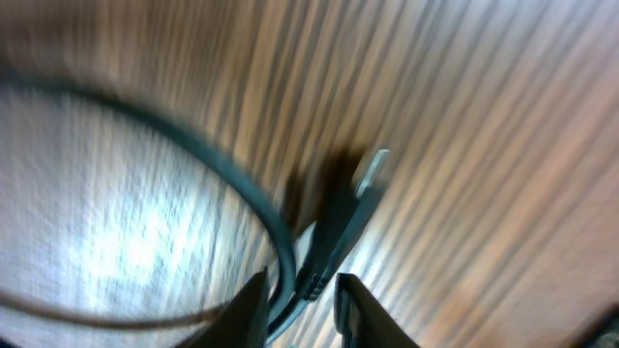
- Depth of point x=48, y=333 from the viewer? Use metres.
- That's 0.110 metres.
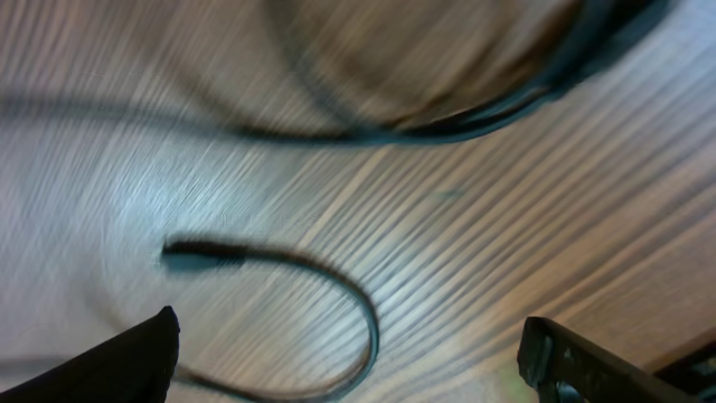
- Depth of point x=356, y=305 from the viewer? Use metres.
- That's 0.200 metres.
